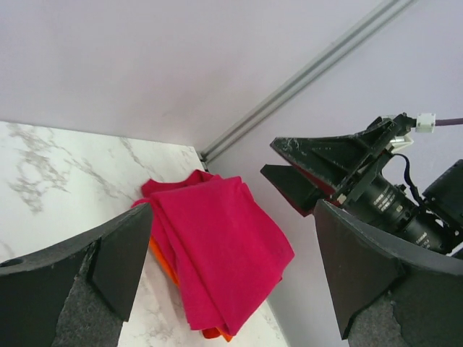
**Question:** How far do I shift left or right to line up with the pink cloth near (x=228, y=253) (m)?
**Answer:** 0.008 m to the left

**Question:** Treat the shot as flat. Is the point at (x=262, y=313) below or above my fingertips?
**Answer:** below

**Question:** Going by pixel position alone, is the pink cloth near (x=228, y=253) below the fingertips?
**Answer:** yes

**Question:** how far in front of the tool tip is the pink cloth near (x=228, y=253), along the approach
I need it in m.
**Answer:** approximately 0.104 m

